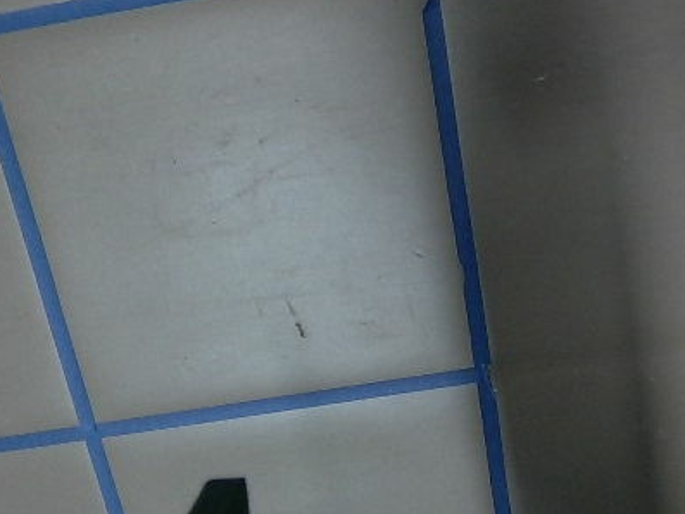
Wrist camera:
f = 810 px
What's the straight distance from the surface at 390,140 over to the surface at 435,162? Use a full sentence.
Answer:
The distance of the surface at 390,140 from the surface at 435,162 is about 0.028 m.
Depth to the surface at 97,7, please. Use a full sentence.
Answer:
In this image, the depth of the surface at 97,7 is roughly 0.441 m.
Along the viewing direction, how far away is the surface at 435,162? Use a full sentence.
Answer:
The surface at 435,162 sits 0.450 m from the camera.
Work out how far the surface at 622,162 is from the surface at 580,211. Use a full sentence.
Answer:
The distance separating the surface at 622,162 and the surface at 580,211 is roughly 0.036 m.
